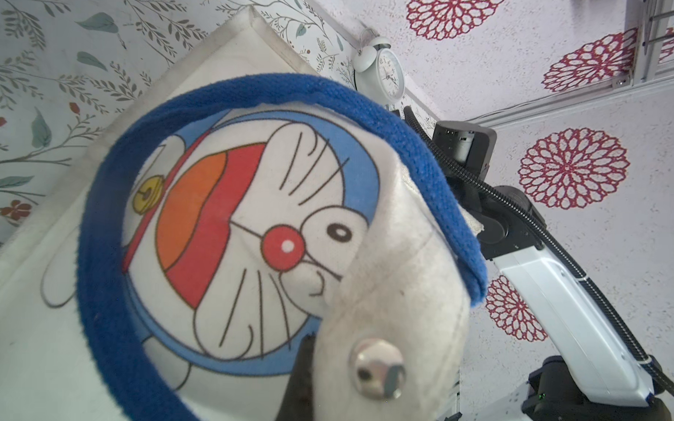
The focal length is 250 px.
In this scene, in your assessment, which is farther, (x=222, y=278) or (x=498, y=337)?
(x=498, y=337)

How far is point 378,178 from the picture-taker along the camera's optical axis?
0.356 feet

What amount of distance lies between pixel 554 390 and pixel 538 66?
0.659 meters

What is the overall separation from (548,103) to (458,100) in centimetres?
23.9

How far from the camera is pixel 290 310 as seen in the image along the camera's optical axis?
0.346 feet

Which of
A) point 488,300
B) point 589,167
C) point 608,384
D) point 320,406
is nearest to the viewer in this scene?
point 320,406

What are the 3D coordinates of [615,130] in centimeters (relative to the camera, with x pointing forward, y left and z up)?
(65.6, -69.6, 18.8)

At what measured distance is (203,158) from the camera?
0.130m

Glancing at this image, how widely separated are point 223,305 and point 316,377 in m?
0.061

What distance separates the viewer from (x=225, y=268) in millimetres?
113

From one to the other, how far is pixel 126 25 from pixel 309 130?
27.7cm

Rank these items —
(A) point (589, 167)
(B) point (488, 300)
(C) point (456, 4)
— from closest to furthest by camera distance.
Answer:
1. (C) point (456, 4)
2. (A) point (589, 167)
3. (B) point (488, 300)

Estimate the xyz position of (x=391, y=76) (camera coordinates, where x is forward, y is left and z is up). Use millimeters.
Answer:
(529, -114, 266)

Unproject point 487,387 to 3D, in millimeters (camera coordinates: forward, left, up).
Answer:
(757, -442, -490)

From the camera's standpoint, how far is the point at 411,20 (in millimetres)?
515

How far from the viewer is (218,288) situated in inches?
4.38

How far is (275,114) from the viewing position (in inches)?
5.12

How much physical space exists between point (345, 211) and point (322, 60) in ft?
1.328

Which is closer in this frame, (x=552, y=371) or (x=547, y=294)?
(x=547, y=294)

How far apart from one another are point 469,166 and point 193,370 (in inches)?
12.13

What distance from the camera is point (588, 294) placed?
272mm

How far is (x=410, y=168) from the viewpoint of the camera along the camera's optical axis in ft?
0.363

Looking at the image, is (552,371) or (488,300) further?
(488,300)
